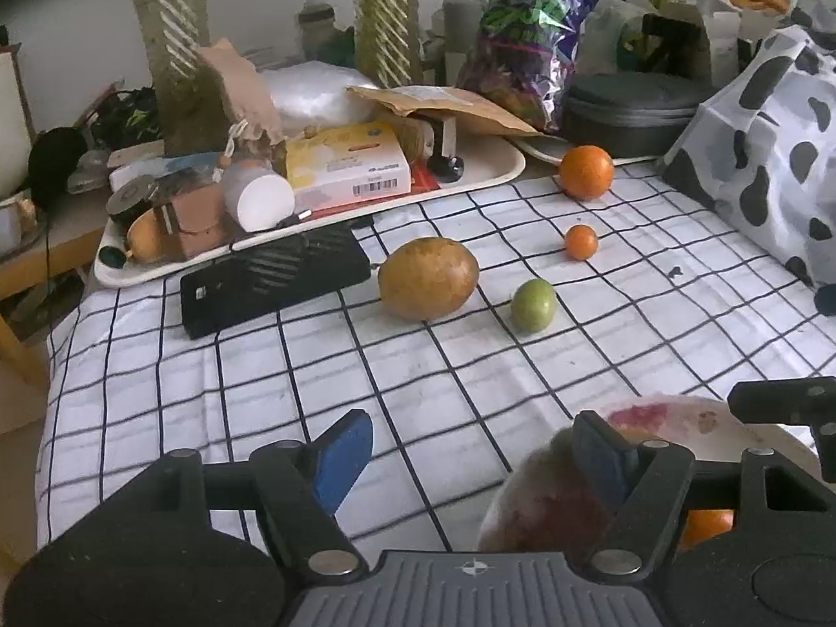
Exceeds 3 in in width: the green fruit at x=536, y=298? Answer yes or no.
no
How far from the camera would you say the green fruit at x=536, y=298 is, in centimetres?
30.2 cm
